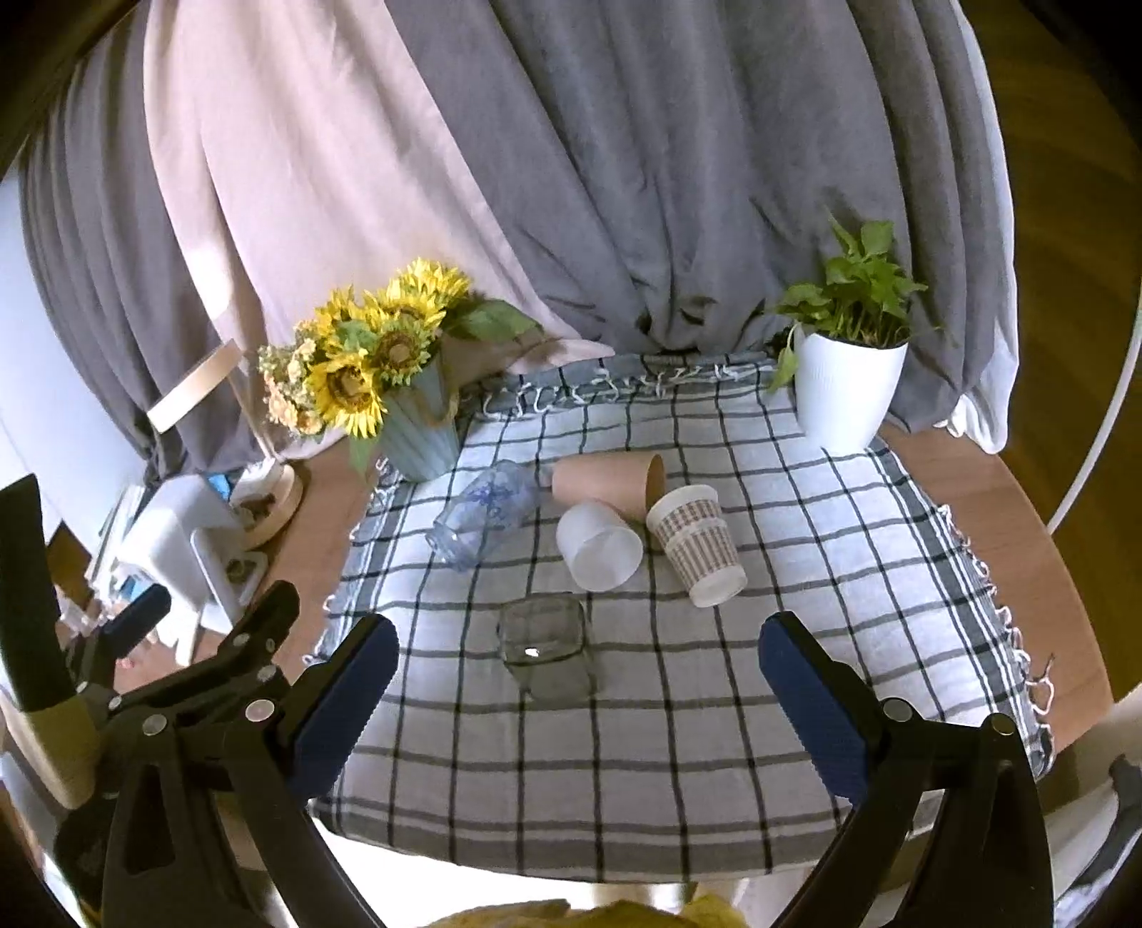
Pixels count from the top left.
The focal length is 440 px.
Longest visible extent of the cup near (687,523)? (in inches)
4.2 inches
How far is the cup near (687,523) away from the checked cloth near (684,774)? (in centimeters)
20.7 centimeters
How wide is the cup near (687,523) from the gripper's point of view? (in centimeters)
5.8 centimeters
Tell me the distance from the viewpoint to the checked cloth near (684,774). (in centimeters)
26.9 centimeters
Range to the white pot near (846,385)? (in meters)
0.394 meters
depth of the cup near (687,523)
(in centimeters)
36.7 centimeters
